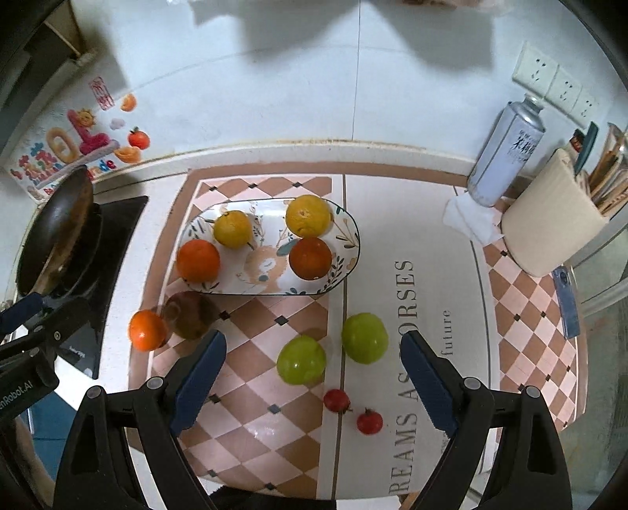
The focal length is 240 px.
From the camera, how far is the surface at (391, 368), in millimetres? I'd say 277 millimetres.
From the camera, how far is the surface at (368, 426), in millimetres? I'd say 229 millimetres.
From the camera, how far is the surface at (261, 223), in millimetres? I'd say 368 millimetres.
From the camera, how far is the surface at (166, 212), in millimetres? I'd say 405 millimetres.
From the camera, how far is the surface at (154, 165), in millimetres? I'd say 423 millimetres.
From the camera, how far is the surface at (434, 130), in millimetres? I'd say 343 millimetres.
